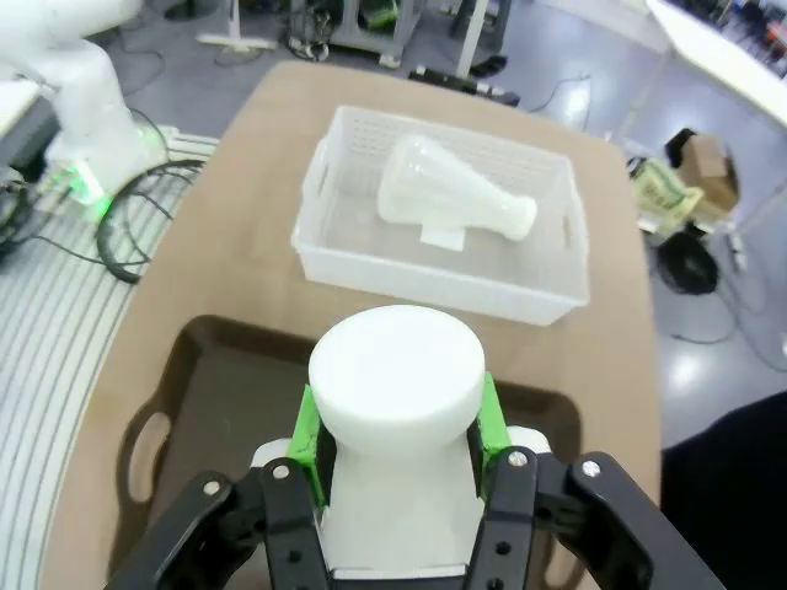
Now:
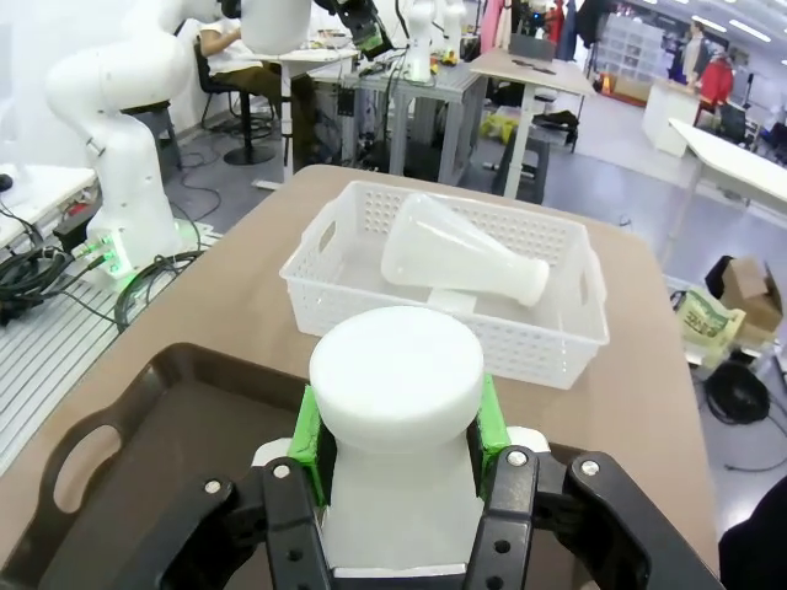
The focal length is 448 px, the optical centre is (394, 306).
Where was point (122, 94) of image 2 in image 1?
[72, 28]
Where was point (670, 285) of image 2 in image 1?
[628, 150]
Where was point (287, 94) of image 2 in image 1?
out of view
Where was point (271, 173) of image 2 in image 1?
[215, 26]
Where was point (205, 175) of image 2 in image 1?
[146, 36]
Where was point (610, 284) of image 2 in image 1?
[585, 207]
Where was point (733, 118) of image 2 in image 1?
out of view
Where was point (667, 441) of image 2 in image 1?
[625, 374]
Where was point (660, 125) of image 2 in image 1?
out of view
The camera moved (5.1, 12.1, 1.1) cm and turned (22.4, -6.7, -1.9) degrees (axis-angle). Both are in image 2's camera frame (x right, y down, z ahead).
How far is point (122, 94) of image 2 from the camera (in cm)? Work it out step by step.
Match in image 1: (72, 28)
Lens distortion: too large to triangulate
Depth ≈ 51.1 cm
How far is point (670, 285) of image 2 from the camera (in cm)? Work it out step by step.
Match in image 1: (628, 150)
Lens distortion: too large to triangulate
Depth ≈ 184.0 cm
